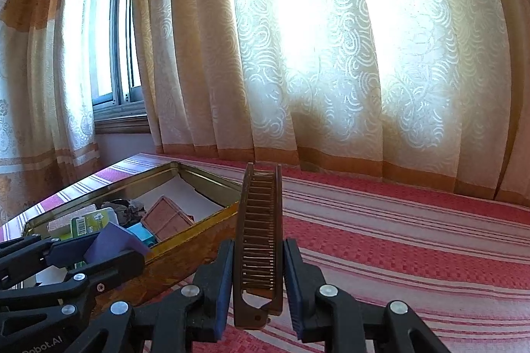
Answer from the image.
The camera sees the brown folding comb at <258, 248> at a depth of 11.4 cm.
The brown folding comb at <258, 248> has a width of 2.3 cm.
